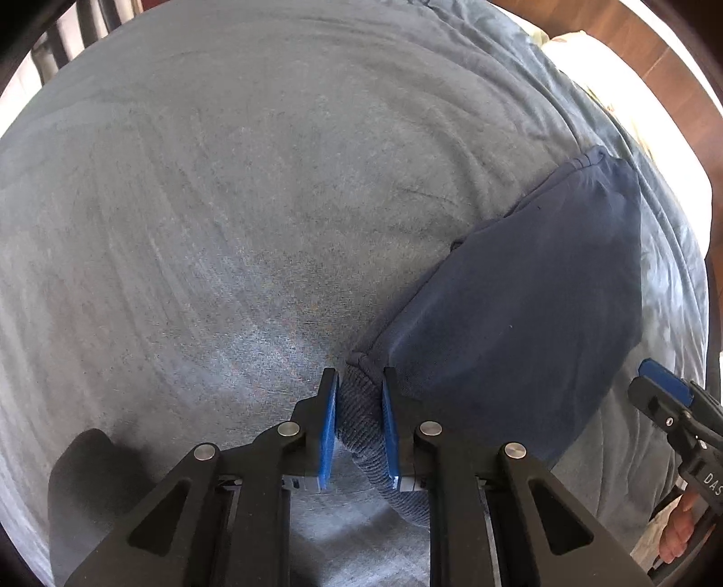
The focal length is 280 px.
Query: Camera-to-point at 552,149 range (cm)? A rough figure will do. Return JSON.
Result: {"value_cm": 23}
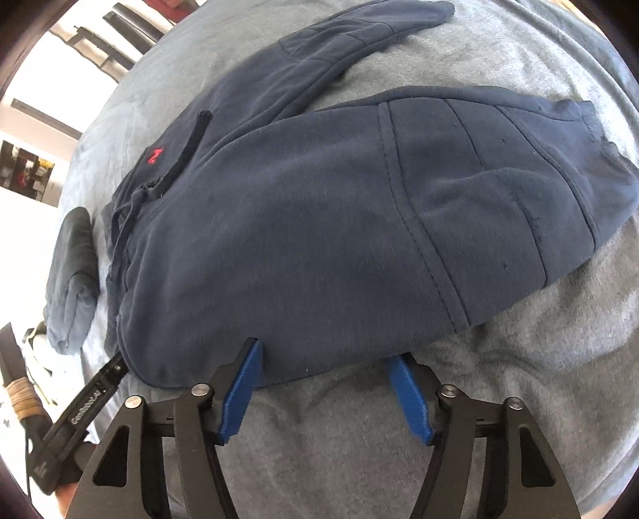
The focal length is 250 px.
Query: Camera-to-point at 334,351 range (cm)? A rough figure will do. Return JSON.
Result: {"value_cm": 9}
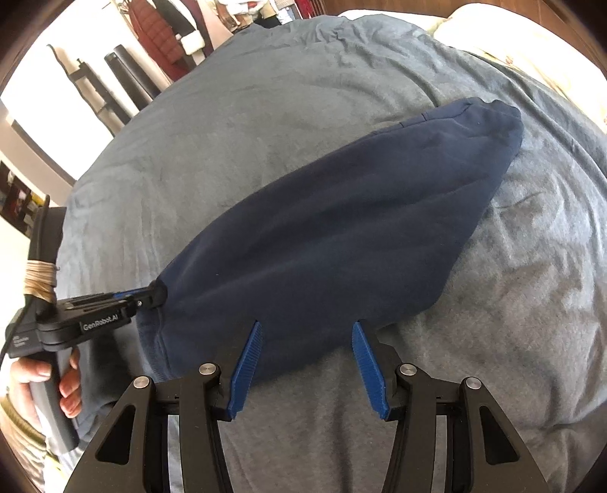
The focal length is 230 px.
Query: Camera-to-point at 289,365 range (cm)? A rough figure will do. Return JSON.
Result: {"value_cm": 16}
